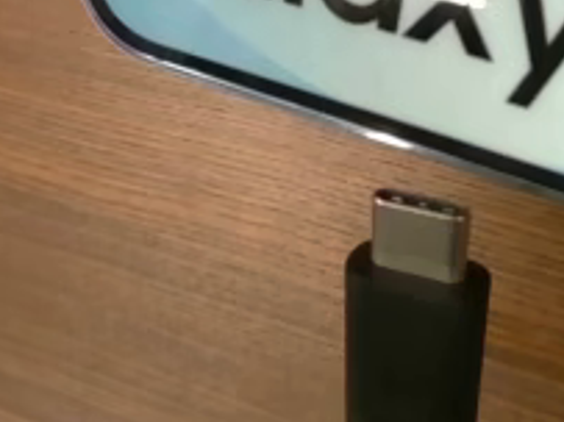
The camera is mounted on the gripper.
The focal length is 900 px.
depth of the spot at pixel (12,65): 389 millimetres
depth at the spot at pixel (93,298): 353 millimetres
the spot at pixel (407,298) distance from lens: 85 millimetres
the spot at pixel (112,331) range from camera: 347 millimetres
